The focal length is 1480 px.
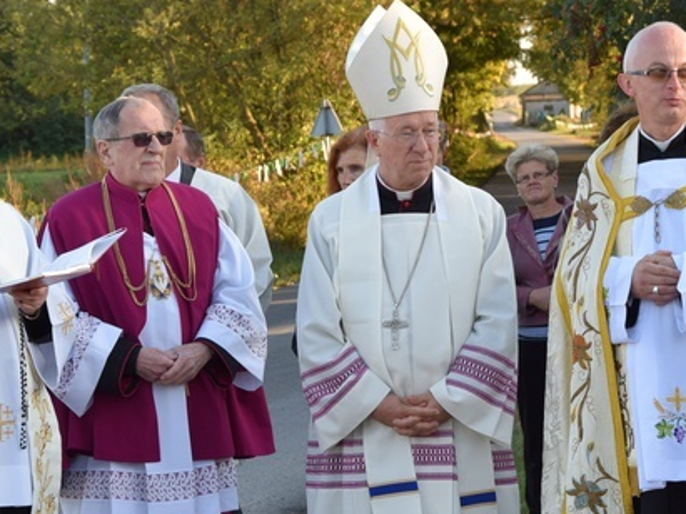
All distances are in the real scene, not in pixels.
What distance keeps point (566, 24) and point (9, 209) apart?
7938 mm

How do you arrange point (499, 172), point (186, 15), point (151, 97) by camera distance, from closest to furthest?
1. point (151, 97)
2. point (186, 15)
3. point (499, 172)

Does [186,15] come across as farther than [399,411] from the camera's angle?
Yes

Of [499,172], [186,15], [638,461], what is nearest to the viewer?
[638,461]

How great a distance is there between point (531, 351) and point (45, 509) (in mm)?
2942

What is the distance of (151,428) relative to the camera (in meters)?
5.20

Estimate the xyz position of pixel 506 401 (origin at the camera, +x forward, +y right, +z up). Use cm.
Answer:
(505, 56, -49)

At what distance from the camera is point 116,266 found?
529cm

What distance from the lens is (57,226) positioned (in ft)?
17.7

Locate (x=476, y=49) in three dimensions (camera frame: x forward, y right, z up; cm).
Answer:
(3856, 350, 545)

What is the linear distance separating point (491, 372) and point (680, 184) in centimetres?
90

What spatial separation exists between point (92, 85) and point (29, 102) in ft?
121

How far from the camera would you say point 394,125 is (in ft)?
17.1

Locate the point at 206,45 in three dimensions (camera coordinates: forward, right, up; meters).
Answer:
(24.49, -2.27, 3.51)

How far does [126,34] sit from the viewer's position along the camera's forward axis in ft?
79.1

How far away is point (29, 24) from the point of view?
2419 centimetres

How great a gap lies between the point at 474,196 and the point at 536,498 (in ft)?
8.33

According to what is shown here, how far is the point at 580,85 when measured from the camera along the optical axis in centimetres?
3298

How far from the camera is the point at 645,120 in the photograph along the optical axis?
4.94 metres

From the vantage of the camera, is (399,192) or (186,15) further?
(186,15)

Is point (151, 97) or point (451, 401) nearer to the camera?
point (451, 401)

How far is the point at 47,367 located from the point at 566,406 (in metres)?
1.80

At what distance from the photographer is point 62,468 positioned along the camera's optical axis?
529cm
